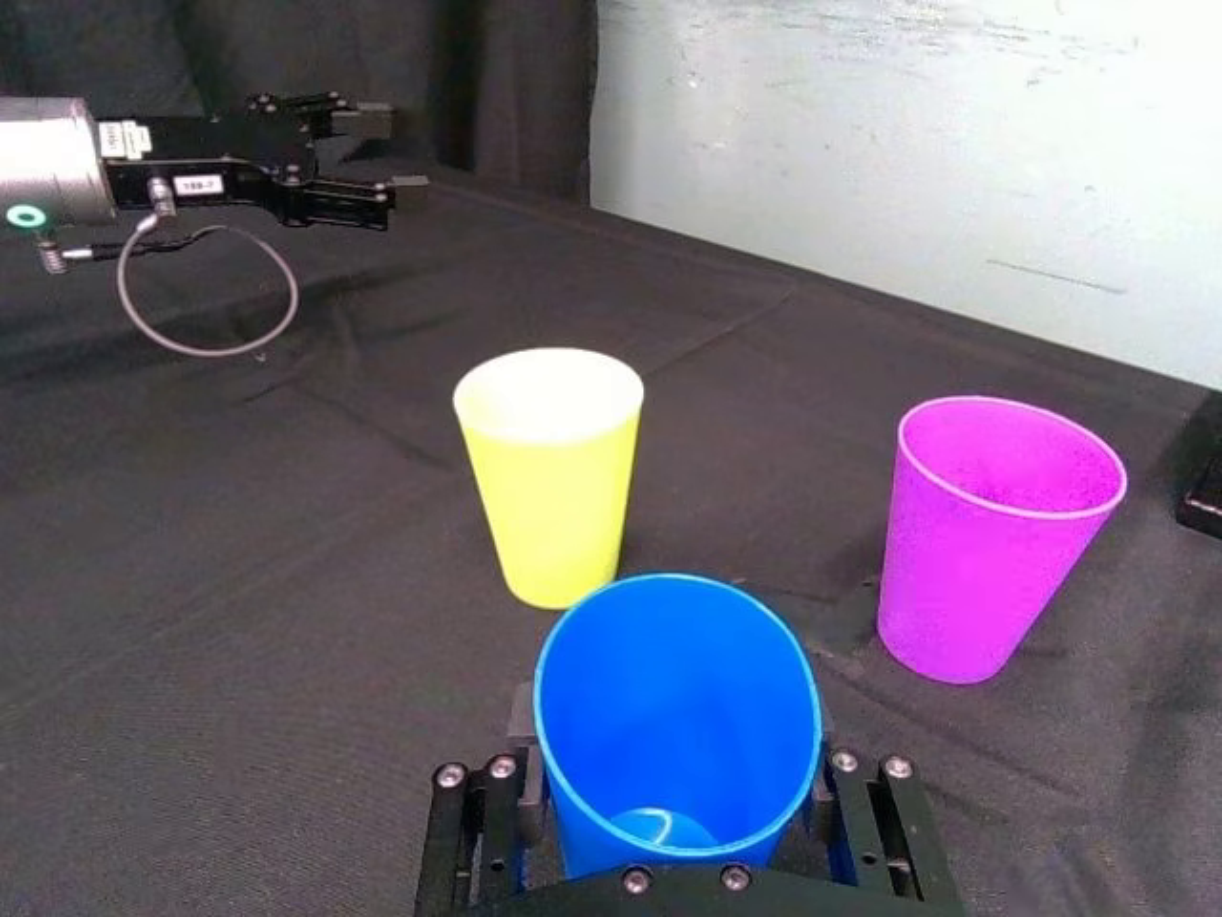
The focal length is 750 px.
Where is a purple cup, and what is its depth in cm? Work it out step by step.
Pixel: (948, 602)
Edge pixels: (988, 677), (1018, 403)
Size in pixels = √((1018 − 988)² + (677 − 403)²) = 276 px
Real size ≈ 9.2 cm
Distance from the camera = focal length × real size ÷ size in pixels = 750 × 9.2 ÷ 276 = 25.0 cm
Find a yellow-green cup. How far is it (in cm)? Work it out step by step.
Pixel: (548, 415)
Edge pixels: (482, 496), (632, 453)
Size in pixels = √((632 − 482)² + (496 − 453)²) = 156 px
Real size ≈ 5.4 cm
Distance from the camera = focal length × real size ÷ size in pixels = 750 × 5.4 ÷ 156 = 26.0 cm
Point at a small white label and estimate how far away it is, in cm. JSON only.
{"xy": [188, 186], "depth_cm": 36.7}
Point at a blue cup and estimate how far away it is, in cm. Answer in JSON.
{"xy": [676, 698], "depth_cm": 18.4}
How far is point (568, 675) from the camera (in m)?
0.173
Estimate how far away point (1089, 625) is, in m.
0.276
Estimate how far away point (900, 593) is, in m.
0.248
